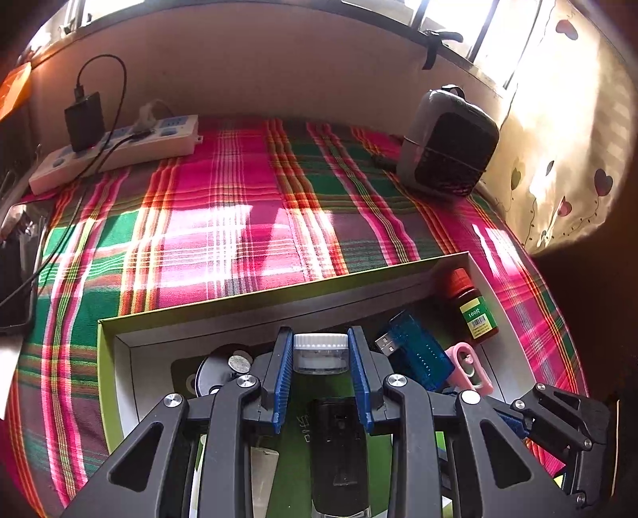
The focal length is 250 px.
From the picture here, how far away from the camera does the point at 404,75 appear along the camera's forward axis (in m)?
0.30

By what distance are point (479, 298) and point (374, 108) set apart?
0.36m

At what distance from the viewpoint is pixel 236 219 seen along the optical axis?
18.1cm

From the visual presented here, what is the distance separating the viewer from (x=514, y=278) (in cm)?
23.8

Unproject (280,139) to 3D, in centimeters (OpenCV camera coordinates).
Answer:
(-5.0, -17.2, 28.6)

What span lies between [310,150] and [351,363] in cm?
26.3

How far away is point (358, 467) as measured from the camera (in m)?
0.08

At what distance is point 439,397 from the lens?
0.237ft

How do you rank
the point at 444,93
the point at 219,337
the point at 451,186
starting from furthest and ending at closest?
the point at 451,186
the point at 444,93
the point at 219,337

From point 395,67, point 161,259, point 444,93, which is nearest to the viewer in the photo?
point 161,259

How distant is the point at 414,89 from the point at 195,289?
0.45 metres

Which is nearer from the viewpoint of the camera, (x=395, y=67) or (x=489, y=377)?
(x=489, y=377)

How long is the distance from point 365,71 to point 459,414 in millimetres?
432

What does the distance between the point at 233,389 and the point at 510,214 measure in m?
0.59

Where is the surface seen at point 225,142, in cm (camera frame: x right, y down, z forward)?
(-11.4, -15.7, 25.5)

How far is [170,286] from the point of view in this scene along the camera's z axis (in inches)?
5.35

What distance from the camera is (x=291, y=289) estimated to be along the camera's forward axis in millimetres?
116

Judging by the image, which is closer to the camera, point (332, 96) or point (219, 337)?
point (219, 337)

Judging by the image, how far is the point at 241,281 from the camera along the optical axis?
152mm

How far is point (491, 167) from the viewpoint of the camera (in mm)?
422

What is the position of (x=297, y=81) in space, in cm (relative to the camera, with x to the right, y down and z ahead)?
(-3.2, -28.7, 29.1)

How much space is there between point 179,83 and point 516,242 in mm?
577

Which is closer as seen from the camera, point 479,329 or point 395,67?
point 479,329
